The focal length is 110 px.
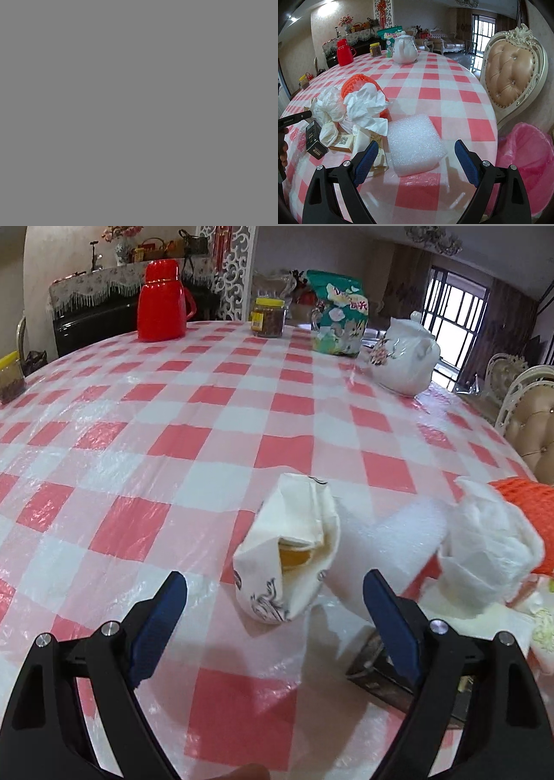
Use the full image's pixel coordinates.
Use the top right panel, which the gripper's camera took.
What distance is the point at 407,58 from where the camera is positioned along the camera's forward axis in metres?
0.439

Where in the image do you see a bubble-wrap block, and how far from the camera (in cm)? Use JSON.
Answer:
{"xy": [414, 131], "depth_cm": 12.8}

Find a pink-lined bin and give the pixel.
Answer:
(528, 158)

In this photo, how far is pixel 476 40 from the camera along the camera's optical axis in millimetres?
3645

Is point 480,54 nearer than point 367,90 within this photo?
No

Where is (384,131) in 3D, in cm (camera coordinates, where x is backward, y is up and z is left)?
(-12.3, -2.1, 3.9)

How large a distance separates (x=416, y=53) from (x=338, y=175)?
0.528m

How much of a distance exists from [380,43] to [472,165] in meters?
2.948

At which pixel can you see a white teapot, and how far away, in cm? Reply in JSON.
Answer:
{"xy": [406, 50], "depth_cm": 40.9}

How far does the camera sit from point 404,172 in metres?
0.117

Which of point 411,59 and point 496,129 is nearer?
point 496,129

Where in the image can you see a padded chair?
(509, 72)

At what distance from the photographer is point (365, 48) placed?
1.964m

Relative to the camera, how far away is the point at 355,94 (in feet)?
0.366

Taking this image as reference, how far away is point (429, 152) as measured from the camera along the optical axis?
0.110 metres

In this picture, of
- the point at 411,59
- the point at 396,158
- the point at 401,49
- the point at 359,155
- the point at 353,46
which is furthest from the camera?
the point at 353,46

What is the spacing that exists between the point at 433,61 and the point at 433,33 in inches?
159.68

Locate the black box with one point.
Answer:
[314, 140]

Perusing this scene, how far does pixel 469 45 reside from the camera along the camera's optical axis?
388.5cm

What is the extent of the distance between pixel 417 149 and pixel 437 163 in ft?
0.185

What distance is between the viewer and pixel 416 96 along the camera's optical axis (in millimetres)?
270

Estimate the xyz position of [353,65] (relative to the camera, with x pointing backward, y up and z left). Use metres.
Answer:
(-0.619, 0.361, 0.469)
